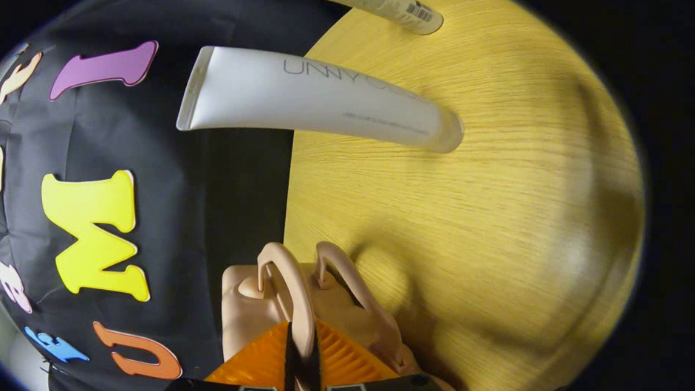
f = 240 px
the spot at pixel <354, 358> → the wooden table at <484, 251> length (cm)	11.3
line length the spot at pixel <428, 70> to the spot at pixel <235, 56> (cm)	17.6
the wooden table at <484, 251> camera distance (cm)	13.7
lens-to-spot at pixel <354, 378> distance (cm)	6.3
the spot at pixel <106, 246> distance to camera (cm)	28.3
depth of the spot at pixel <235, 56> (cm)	7.4
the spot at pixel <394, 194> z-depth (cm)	22.3
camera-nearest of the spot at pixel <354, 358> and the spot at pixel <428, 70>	spot at pixel <354, 358>
